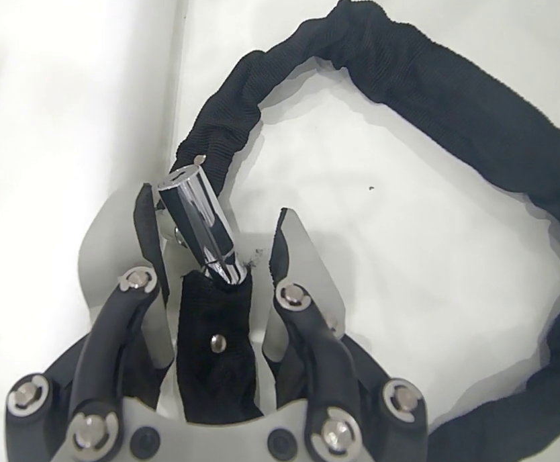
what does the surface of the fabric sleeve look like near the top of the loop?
it looks ribbed and bunched up into wrinkles.
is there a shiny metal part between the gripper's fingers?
yes, a shiny metal cylinder sits between the two fingers.
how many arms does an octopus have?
an octopus has eight arms.
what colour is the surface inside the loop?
it's white.
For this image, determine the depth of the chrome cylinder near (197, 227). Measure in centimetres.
Approximately 11 centimeters
